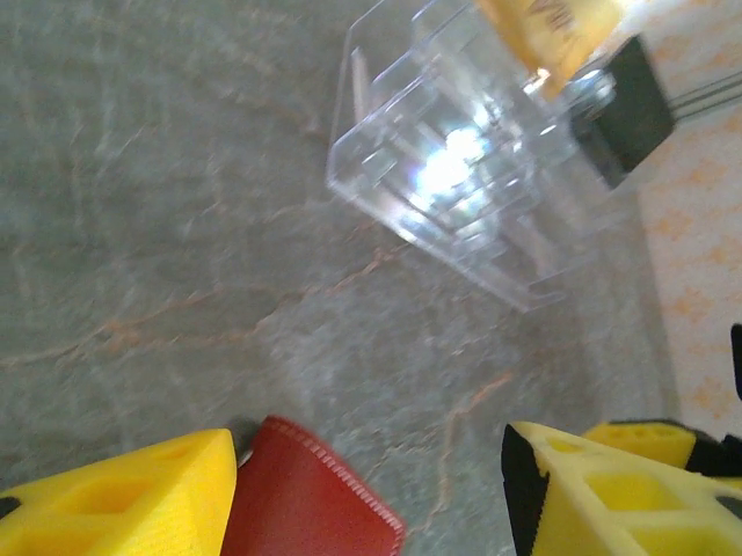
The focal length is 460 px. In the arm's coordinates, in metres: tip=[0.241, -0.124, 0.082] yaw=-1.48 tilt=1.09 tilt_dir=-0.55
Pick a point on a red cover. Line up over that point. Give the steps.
Red cover: pixel (303, 504)
Spot straight below the gripper: (196, 446)
Gap right in the image ≈ 0.027 m
Gap up in the image ≈ -0.016 m
Image right, in the arm's axes = (cos(yaw), sin(yaw)) = (cos(-1.48), sin(-1.48)) = (0.091, -0.996)
Image up, in the arm's axes = (-sin(yaw), cos(yaw)) = (0.996, 0.091)
Move = gap right × image right + gap up × image up = 0.027 × (0.091, -0.996) + (-0.016) × (0.996, 0.091) = (-0.013, -0.028) m
Goal = tip + move = (0.241, -0.124) + (-0.013, -0.028) = (0.228, -0.152) m
Length of the move = √((-0.013)² + (-0.028)²) = 0.031 m
Already lined up (within 0.02 m)? 0.031 ≥ 0.02, so no
